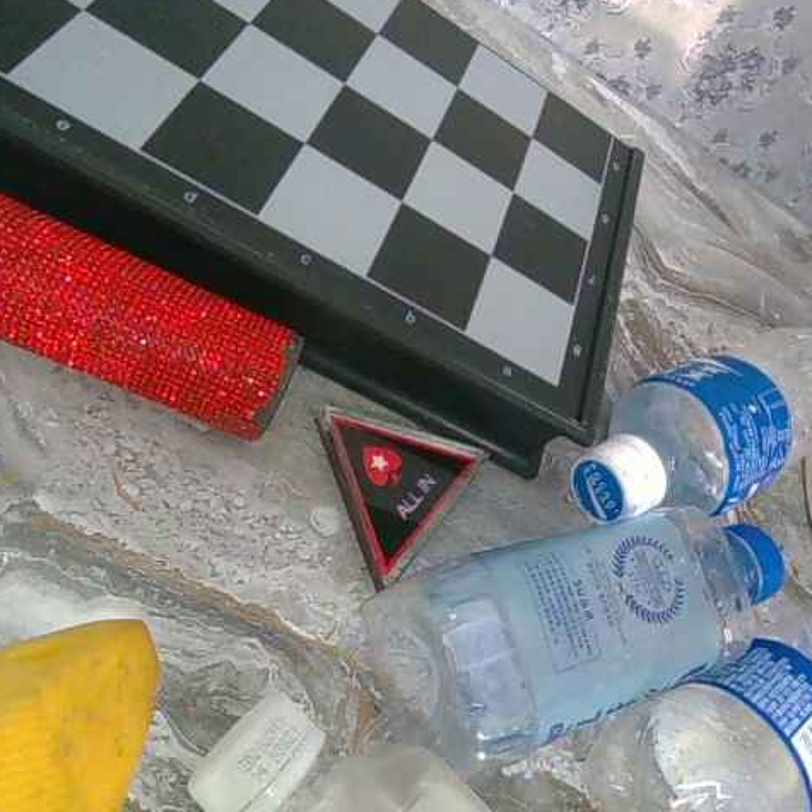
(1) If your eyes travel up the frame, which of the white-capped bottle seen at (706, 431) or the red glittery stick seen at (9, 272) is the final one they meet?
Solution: the red glittery stick
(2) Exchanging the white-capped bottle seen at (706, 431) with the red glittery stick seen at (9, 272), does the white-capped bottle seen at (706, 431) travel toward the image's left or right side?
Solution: left
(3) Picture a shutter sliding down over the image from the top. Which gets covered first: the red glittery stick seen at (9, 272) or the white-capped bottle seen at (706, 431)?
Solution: the red glittery stick
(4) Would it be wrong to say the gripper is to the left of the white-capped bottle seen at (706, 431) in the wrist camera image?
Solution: no
